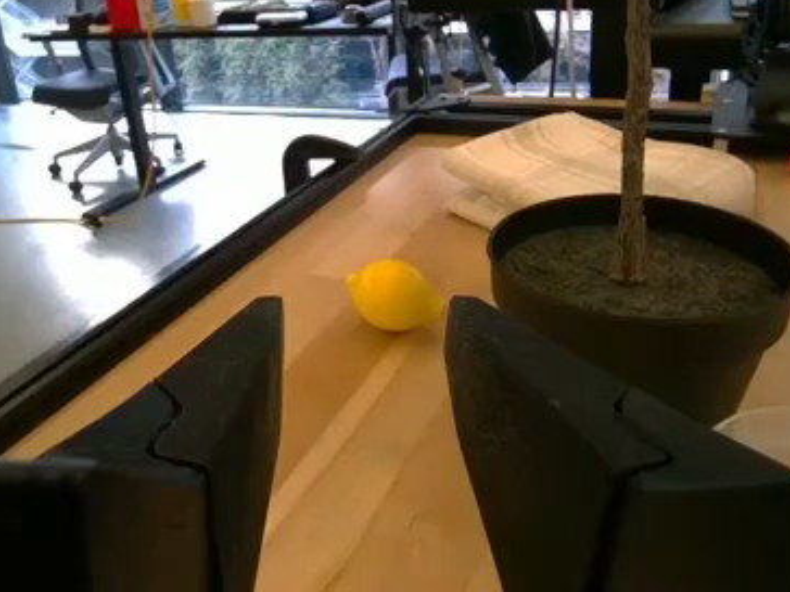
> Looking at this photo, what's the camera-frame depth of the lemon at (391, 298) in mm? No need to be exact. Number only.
420
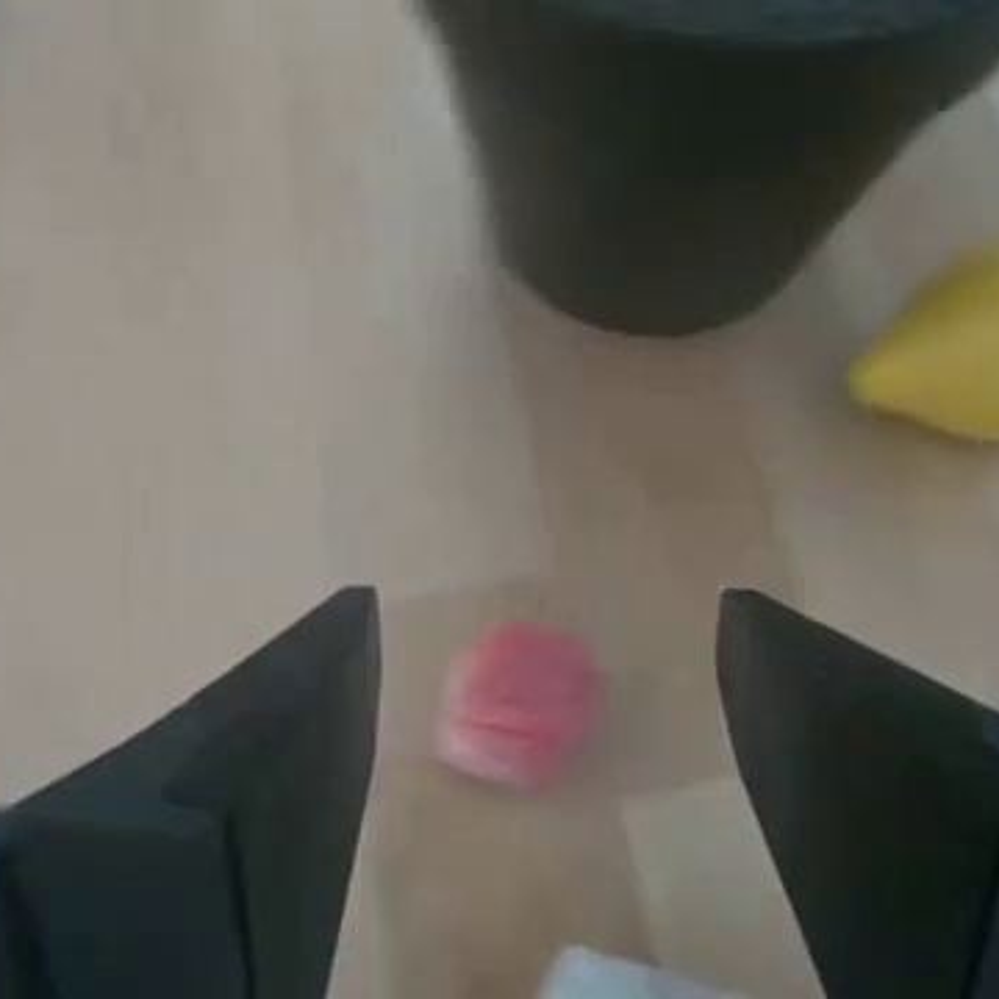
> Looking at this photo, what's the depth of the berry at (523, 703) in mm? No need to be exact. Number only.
168
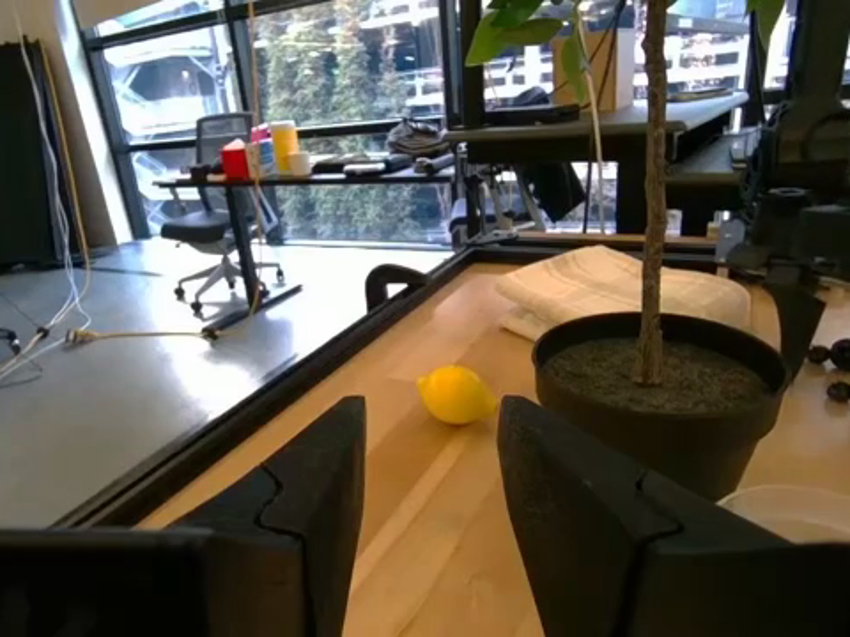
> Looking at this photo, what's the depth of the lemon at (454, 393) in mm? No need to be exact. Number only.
421
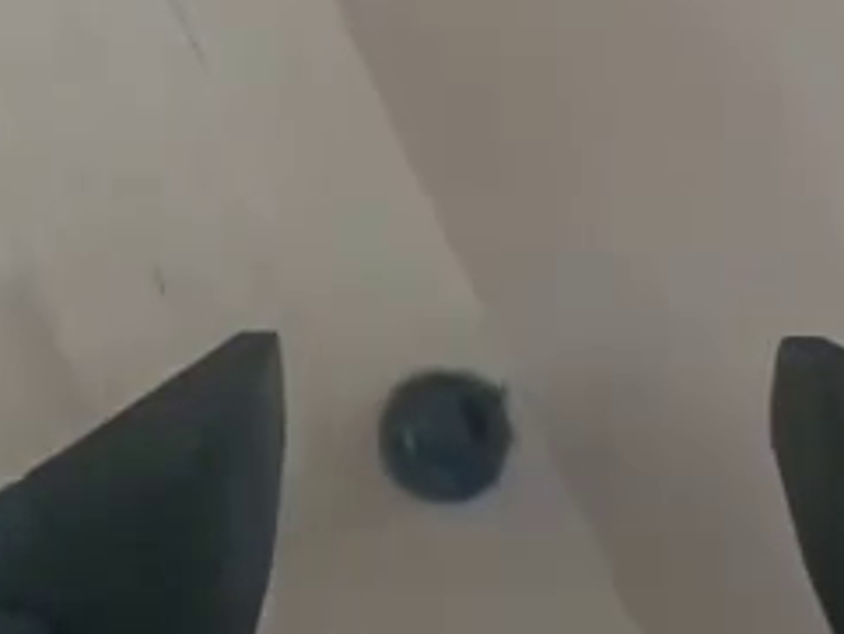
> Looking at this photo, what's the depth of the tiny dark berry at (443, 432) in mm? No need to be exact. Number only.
138
